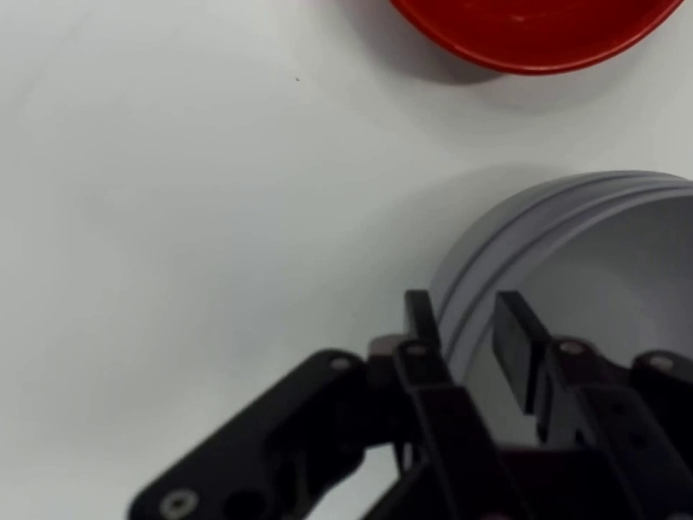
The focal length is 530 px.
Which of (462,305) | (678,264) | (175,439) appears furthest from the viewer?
(175,439)

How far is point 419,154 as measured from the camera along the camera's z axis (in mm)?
267

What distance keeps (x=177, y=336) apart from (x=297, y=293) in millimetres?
66

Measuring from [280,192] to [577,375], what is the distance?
0.185 metres

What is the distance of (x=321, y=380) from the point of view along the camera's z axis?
0.111m

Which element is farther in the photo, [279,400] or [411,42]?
[411,42]

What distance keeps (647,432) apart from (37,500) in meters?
0.324

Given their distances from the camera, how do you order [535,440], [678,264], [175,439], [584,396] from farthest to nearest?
[175,439] > [535,440] > [678,264] > [584,396]

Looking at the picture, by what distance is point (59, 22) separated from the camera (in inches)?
9.30

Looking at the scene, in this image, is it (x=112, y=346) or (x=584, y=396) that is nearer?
(x=584, y=396)

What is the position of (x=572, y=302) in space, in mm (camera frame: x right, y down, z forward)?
(119, 22, 273)

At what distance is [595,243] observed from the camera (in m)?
0.258

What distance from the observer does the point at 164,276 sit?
27.1 cm

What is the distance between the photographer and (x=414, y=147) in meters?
0.265

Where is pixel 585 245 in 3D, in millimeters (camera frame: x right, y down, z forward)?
(119, -7, 260)

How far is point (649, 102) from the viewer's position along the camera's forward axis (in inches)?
10.69

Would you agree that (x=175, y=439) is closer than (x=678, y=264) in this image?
No

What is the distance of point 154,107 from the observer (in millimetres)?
249

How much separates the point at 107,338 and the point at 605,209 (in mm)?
241

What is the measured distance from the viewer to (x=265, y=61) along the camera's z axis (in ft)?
0.813

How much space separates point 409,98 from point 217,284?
134 mm

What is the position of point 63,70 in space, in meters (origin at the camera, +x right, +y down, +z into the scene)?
(-0.126, -0.084, 0.242)

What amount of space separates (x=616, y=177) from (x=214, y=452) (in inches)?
7.65
